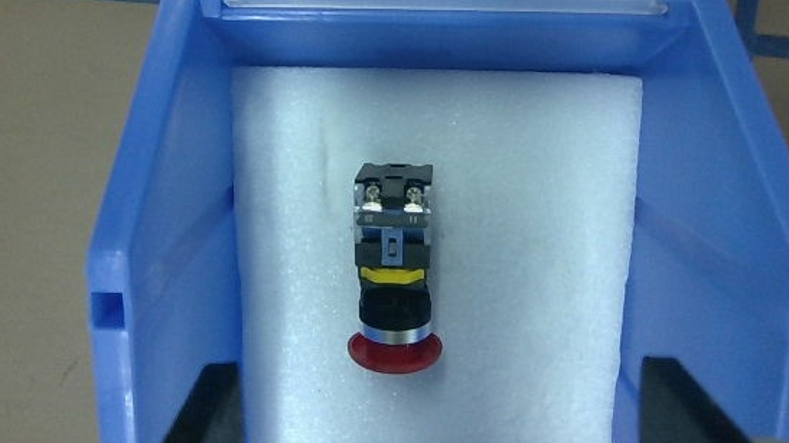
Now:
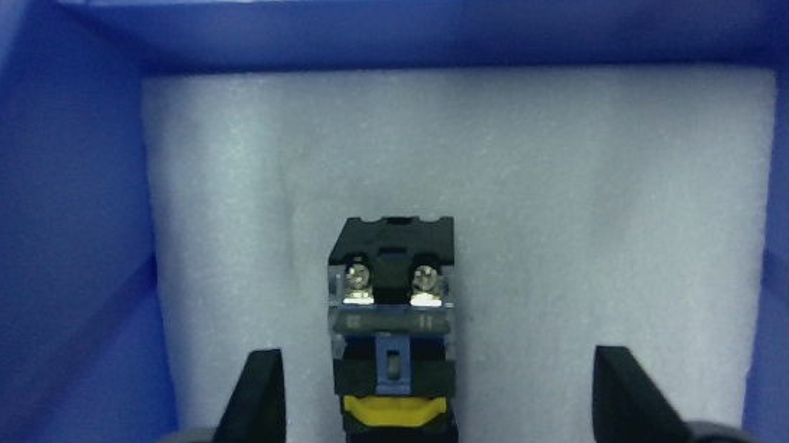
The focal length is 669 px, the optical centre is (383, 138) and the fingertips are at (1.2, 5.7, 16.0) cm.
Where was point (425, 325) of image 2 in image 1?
[412, 221]
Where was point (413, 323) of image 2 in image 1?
[405, 220]
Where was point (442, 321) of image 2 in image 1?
[422, 219]
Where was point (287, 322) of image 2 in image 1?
[321, 233]
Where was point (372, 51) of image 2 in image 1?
[385, 55]
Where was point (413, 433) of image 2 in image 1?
[403, 288]
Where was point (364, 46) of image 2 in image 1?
[380, 52]
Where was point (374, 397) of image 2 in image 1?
[380, 268]
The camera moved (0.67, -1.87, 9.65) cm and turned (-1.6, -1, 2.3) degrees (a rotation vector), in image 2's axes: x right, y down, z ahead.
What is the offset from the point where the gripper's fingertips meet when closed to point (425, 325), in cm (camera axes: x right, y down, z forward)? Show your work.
Same point in image 1: (412, 221)
Lens distortion: small
Without the rotation = (412, 221) rotated by (1.6, 1, -2.3) degrees = (427, 201)
Parallax in y = 201 - 325 = -124 px
Pixels from centre = 201 - 138 = 63 px
Depth = (focal length * move down - pixels from centre * move ahead) / parallax = (669 * (-1.87) - 63 * 9.65) / (-124) = (-1251.03 - 607.95) / (-124) = -1858.98 / (-124) = 15.0 cm
Right of the camera = (x - centre x) * depth / focal length = (425 - 383) * 15.0 / 669 = 0.9 cm
Down from the camera = (y - centre y) * depth / focal length = (325 - 138) * 15.0 / 669 = 4.2 cm
From the fingertips = (right, down, depth) - fingertips = (0.9, 4.2, 15.0) - (1.2, 5.7, 16.0) = (-0.3, -1.5, -1.0) cm
Is that point where the fingertips would close? maybe
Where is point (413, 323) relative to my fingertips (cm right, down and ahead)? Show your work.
Same point in image 1: (405, 220)
Lens distortion: small
Without the rotation = (405, 220) rotated by (1.6, 1, -2.3) degrees = (420, 200)
Parallax in y = 200 - 323 = -123 px
Pixels from centre = 200 - 138 = 62 px
Depth = (focal length * move down - pixels from centre * move ahead) / parallax = (669 * (-1.87) - 62 * 9.65) / (-123) = (-1251.03 - 598.3) / (-123) = -1849.33 / (-123) = 15.0 cm
Right of the camera = (x - centre x) * depth / focal length = (413 - 383) * 15.0 / 669 = 0.7 cm
Down from the camera = (y - centre y) * depth / focal length = (323 - 138) * 15.0 / 669 = 4.1 cm
From the fingertips = (right, down, depth) - fingertips = (0.7, 4.1, 15.0) - (1.2, 5.7, 16.0) = (-0.5, -1.6, -1.0) cm
Is that point where the fingertips would close? maybe
